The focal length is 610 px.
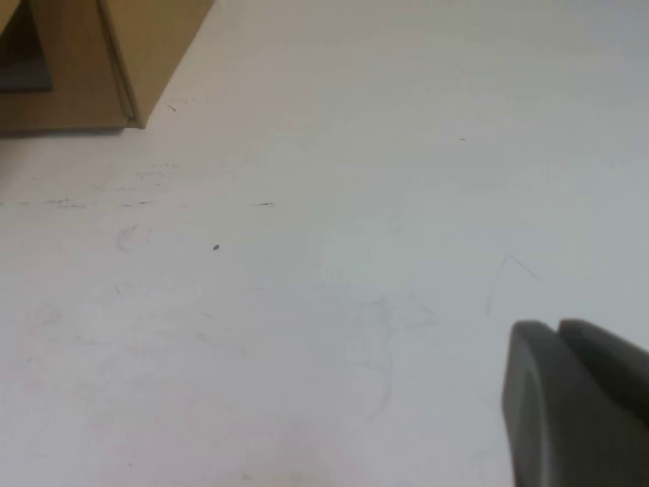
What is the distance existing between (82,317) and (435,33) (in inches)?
15.53

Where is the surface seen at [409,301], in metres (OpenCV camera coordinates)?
(0.045, 0.025, 0.299)

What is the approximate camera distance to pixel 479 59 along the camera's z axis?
1.634ft

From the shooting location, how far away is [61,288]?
1.052 ft

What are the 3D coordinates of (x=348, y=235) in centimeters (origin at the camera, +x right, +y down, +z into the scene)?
(1.8, -0.8, 34.0)

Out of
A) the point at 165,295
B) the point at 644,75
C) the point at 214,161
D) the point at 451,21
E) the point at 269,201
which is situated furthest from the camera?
the point at 451,21

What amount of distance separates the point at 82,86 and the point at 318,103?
165 millimetres

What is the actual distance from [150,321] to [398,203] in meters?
0.155

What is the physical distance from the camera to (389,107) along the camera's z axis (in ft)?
1.472

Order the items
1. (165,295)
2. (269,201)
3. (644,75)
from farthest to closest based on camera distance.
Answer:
(644,75), (269,201), (165,295)

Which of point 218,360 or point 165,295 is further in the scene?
point 165,295

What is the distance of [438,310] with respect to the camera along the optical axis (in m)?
0.293

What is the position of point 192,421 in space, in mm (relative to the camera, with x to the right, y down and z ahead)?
(-51, 71, 255)

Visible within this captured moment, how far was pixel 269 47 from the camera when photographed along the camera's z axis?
54.3 cm

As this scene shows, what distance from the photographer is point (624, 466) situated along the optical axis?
0.068m

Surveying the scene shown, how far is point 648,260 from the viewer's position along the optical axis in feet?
1.019

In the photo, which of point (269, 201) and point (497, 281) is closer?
point (497, 281)

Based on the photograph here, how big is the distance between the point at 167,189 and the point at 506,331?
22.1 centimetres

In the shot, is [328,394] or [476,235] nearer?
[328,394]

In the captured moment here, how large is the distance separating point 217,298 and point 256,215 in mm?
69

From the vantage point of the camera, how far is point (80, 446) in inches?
9.79

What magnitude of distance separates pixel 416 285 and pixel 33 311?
0.629 feet

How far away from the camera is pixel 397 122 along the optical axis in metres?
0.431
